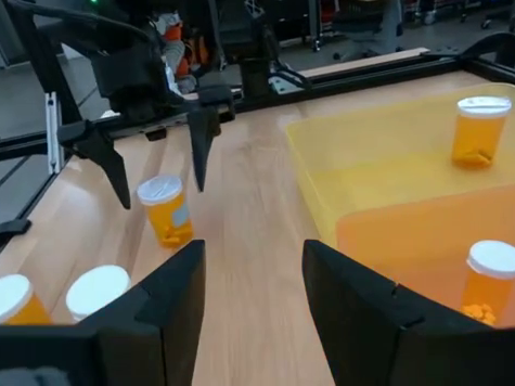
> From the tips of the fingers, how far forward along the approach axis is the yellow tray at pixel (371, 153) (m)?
Still 0.321 m.
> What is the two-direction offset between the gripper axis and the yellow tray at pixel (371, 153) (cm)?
You'd move 17.4 cm to the right and 4.9 cm down.
